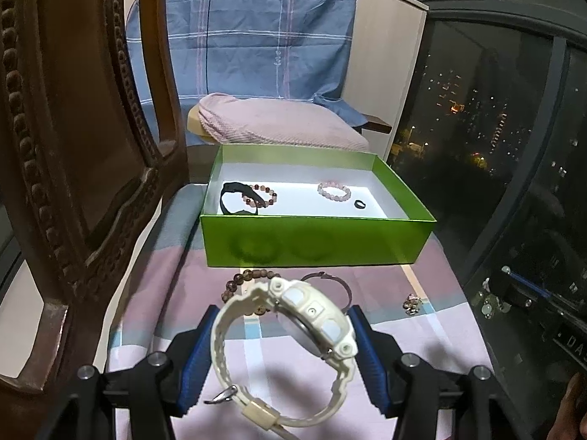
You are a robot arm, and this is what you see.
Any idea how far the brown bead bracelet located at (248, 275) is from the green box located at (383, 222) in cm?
15.8 centimeters

